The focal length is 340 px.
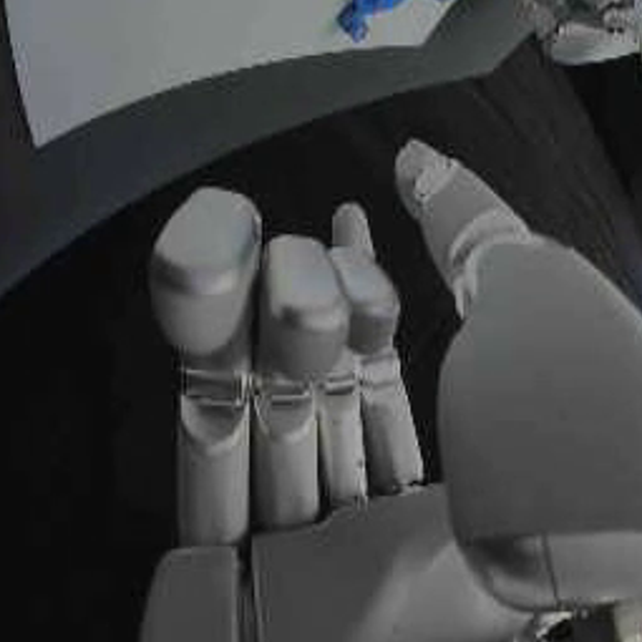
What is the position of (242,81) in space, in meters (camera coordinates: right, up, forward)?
(-0.069, 0.146, 0.242)

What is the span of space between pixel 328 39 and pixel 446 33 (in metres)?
0.224

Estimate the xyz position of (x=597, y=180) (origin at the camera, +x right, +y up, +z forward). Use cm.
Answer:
(174.2, 74.1, 158.1)

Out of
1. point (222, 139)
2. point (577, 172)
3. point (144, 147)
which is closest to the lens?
point (144, 147)

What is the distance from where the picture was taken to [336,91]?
1.141 ft

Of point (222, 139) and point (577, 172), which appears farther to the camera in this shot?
point (577, 172)

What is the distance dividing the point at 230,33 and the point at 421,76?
0.370 metres

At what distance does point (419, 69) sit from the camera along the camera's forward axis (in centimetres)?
42.0

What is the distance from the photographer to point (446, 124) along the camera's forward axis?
3.411ft

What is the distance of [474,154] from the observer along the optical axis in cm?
107.6

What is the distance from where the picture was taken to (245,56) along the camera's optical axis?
0.703 feet

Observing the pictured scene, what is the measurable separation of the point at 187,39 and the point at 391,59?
27.0cm

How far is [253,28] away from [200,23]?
4.2cm

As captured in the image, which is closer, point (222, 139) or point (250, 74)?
point (250, 74)

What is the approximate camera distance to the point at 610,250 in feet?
4.754

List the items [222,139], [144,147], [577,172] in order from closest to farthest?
[144,147] → [222,139] → [577,172]

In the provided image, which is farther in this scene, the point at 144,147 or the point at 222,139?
the point at 222,139

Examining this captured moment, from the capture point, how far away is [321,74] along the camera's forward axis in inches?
11.72

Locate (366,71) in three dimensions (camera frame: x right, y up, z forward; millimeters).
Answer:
(41, 228, 345)

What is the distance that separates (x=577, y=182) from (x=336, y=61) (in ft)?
6.078

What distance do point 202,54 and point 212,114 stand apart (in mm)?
66

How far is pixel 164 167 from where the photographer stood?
0.266 metres

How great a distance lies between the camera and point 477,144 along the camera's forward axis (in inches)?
43.23
